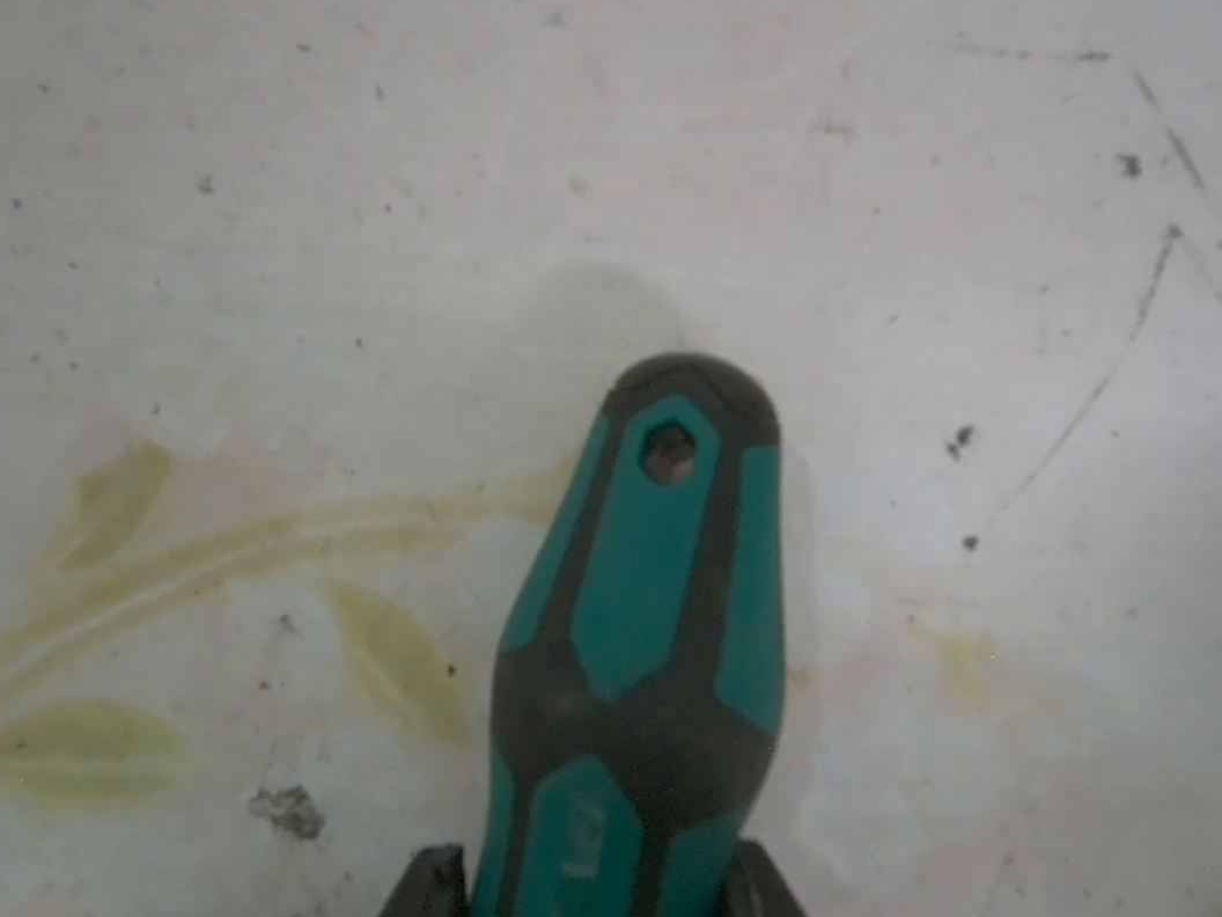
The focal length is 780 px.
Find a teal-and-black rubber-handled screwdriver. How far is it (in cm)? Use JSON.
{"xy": [643, 647], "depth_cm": 7.9}
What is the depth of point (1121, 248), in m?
0.12
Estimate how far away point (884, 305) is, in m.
0.11
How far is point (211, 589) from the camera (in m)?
0.11
